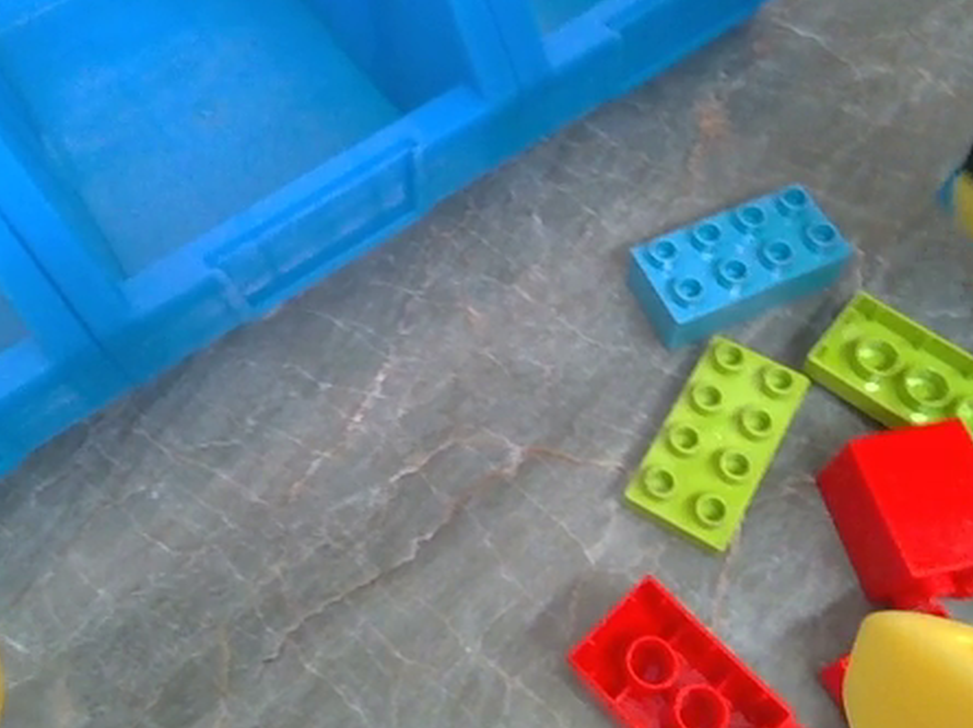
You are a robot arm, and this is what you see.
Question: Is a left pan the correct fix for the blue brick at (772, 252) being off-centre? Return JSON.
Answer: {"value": "no"}

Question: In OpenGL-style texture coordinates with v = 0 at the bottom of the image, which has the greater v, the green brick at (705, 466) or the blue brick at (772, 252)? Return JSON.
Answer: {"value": "the blue brick"}

